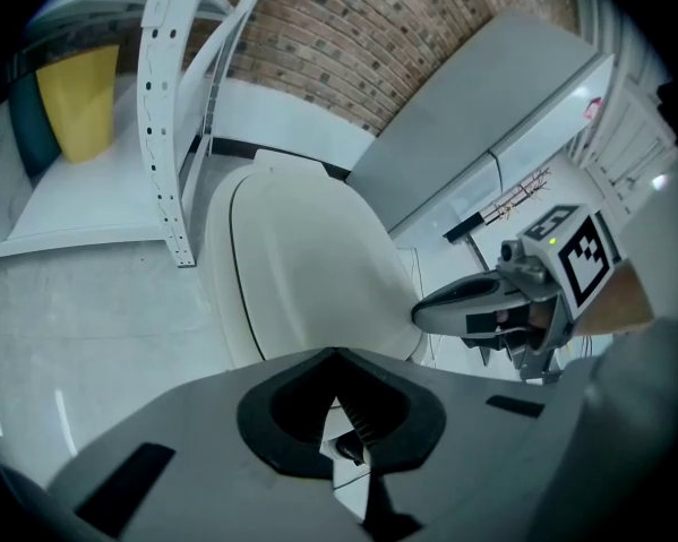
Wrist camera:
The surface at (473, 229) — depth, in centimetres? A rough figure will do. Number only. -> 180
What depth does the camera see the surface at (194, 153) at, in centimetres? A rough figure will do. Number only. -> 54
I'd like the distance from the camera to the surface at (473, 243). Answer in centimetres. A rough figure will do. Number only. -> 282
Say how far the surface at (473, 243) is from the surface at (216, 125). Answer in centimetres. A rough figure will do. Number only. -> 391
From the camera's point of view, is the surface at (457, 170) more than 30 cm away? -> Yes.
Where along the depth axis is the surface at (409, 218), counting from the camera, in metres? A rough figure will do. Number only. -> 0.77
